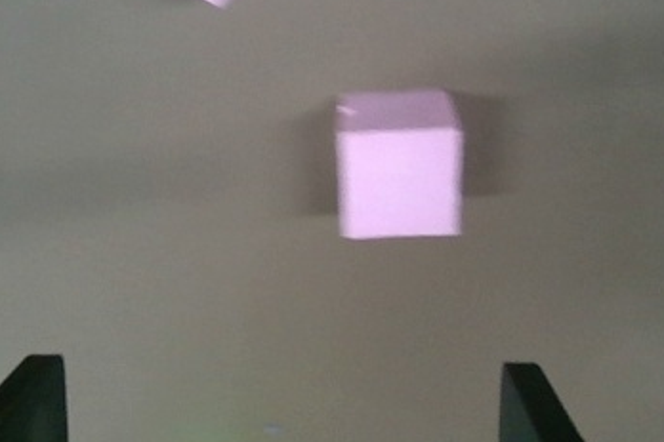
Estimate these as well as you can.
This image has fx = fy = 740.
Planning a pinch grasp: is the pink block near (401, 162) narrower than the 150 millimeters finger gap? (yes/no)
Yes.
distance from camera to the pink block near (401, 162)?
About 14.8 inches from the camera.
